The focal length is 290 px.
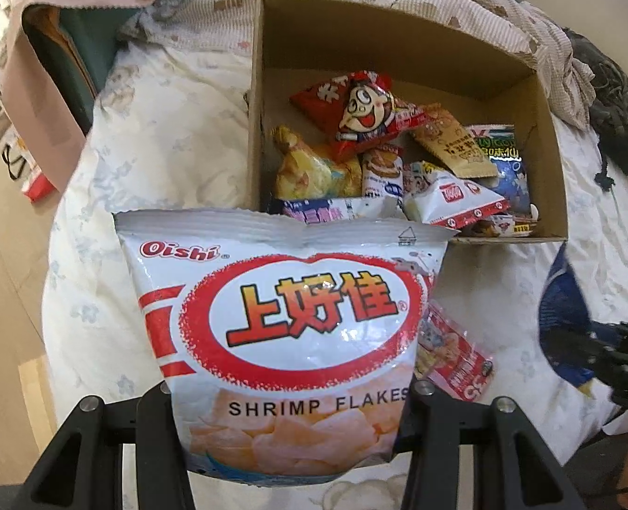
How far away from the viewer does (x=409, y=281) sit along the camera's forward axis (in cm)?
8.1

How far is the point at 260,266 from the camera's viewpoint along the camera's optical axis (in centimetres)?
7.7

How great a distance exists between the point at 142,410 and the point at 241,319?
4.0 cm

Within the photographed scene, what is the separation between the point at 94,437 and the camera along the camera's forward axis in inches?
1.82

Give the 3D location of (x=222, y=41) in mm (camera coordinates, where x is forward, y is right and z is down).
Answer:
(380, -152, -373)

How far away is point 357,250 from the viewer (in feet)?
0.28

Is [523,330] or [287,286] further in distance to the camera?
[523,330]

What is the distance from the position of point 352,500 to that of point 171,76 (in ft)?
1.79

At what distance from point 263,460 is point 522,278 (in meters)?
0.31

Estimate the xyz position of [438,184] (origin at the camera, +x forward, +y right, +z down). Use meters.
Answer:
(0.189, 0.090, -0.050)

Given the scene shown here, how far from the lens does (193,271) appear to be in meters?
0.07

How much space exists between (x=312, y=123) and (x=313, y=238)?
201 millimetres

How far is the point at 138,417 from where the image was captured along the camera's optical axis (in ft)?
0.19

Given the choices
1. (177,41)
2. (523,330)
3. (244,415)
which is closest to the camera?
(244,415)

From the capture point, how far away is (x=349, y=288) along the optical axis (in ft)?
0.25

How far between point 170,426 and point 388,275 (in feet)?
0.24

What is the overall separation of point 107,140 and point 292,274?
0.35 metres

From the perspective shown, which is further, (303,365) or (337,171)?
(337,171)

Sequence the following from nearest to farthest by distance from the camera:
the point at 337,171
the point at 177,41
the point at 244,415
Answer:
1. the point at 244,415
2. the point at 337,171
3. the point at 177,41

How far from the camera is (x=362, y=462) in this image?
0.210ft

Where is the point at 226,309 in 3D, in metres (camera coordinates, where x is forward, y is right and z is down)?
(0.068, -0.022, 0.013)

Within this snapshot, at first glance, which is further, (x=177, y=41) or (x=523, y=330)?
(x=177, y=41)

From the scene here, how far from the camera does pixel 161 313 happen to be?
6.8 centimetres
